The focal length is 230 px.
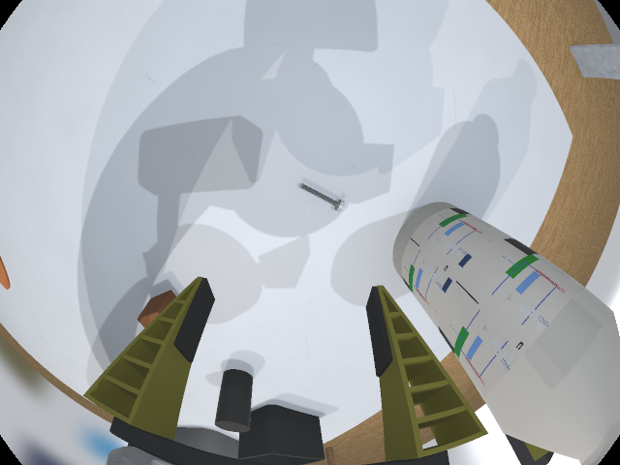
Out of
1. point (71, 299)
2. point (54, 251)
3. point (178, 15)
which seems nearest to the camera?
point (178, 15)

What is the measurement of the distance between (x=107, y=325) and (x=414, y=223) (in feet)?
0.99

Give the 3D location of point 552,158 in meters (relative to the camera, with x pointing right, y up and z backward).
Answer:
(0.256, 0.078, -0.136)

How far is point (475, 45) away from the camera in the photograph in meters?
0.10

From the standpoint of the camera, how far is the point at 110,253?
0.436 feet

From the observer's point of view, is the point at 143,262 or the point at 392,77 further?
the point at 143,262

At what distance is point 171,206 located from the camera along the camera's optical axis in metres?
0.13

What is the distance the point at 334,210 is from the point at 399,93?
8.3 cm

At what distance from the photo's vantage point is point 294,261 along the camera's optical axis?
0.489 feet

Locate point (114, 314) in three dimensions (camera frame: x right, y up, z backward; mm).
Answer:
(-189, -79, -156)

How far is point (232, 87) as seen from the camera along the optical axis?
10.4cm

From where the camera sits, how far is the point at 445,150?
12.8cm

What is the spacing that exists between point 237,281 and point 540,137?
0.30 metres

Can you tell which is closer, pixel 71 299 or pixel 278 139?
pixel 278 139

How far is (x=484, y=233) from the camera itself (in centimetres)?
9.2

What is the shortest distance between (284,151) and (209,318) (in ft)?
0.45

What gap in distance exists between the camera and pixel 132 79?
0.09 metres
